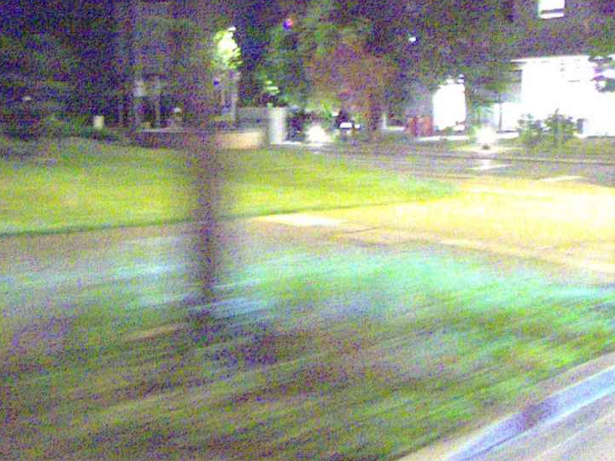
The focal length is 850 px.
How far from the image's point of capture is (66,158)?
1561 centimetres

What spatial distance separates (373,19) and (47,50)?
81.8 ft

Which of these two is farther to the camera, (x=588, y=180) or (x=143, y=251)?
(x=588, y=180)

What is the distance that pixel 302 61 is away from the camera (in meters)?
41.4

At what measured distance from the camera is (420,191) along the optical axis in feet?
55.3

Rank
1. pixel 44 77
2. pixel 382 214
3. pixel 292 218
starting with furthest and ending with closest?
pixel 44 77 > pixel 382 214 > pixel 292 218

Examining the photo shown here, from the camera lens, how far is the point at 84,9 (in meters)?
57.6

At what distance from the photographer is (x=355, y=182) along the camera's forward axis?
55.6 ft

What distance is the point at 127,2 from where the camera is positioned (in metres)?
30.0

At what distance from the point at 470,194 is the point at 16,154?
29.0 ft

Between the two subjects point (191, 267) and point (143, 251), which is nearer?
point (143, 251)

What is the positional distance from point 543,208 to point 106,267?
9.41 metres

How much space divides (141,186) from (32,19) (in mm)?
48364

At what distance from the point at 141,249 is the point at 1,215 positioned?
17.9 ft

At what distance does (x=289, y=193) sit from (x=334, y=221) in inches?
101

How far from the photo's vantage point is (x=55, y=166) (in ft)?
46.8

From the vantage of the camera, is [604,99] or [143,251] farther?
[604,99]

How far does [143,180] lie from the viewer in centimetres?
1406

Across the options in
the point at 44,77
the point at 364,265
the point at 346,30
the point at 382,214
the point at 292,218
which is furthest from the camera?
the point at 346,30

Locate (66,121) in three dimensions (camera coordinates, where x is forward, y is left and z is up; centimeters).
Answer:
(1589, 465, 200)

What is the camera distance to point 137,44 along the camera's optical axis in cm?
2998

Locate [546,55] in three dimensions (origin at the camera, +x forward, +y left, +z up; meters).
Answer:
(49.64, -12.85, 9.37)

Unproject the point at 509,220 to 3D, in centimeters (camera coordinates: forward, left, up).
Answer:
(1341, -287, 17)
